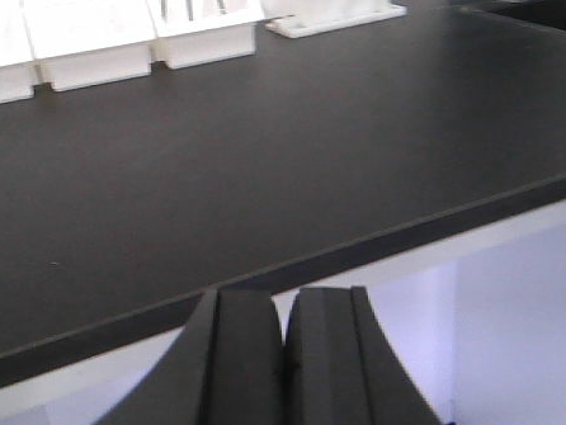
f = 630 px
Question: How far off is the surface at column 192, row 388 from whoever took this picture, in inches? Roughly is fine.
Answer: 3 in

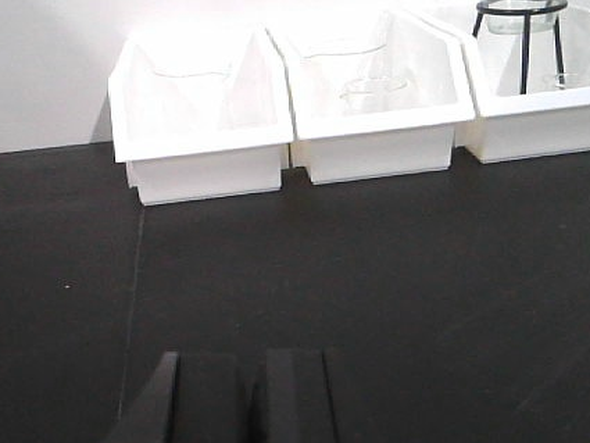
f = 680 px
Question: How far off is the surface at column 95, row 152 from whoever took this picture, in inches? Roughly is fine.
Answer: 30 in

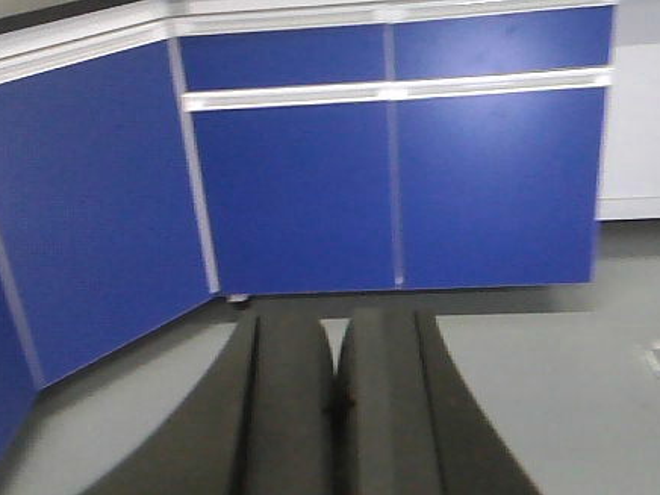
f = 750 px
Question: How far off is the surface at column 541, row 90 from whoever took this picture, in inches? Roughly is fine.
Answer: 52 in

